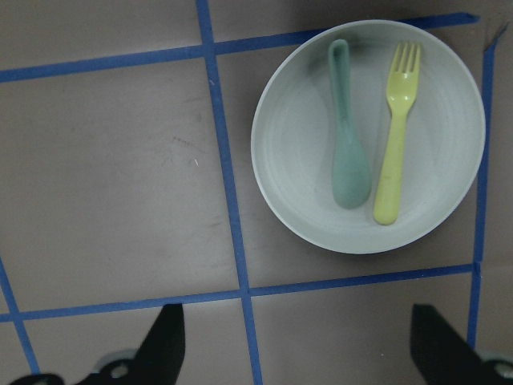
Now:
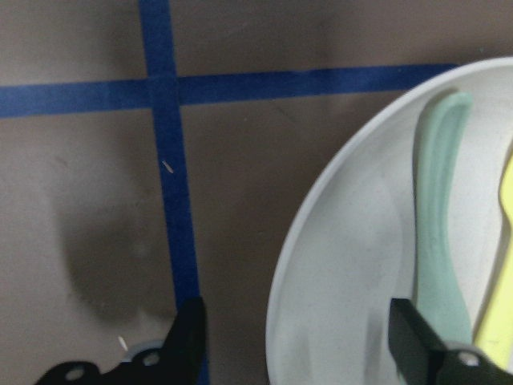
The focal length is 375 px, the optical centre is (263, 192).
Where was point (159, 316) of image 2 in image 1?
[211, 152]
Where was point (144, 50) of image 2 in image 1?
[200, 32]
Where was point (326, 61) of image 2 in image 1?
[281, 30]
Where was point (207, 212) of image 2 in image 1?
[229, 103]
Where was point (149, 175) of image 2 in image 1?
[204, 86]
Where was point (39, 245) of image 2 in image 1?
[162, 116]
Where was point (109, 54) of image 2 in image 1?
[187, 35]
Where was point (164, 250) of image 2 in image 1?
[212, 121]
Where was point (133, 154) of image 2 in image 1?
[197, 77]
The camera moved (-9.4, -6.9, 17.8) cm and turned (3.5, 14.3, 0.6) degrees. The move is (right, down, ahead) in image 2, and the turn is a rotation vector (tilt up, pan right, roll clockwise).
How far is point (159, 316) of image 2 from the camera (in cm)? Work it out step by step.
Same point in image 1: (211, 152)
Lens distortion: small
Corrected for the turn = (211, 152) rotated by (-3.5, -14.3, -0.6) degrees = (110, 174)
Disparity in y = 174 - 316 = -142 px
Pixels from centre = 174 - 192 = -18 px
Depth = (focal length * move down - pixels from centre * move ahead) / disparity = (375 * (-6.9) - (-18) * 17.8) / (-142) = (-2587.5 - (-320.4)) / (-142) = -2267.1 / (-142) = 16.0 cm
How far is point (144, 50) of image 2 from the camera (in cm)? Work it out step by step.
Same point in image 1: (200, 32)
Lens distortion: small
Corrected for the turn = (200, 32) rotated by (-3.5, -14.3, -0.6) degrees = (99, 49)
Disparity in x = 99 - 144 = -45 px
Pixels from centre = 99 - 263 = -164 px
Depth = (focal length * move right - pixels from centre * move ahead) / disparity = (375 * (-9.4) - (-164) * 17.8) / (-45) = (-3525 - (-2919.2)) / (-45) = -605.8 / (-45) = 13.5 cm
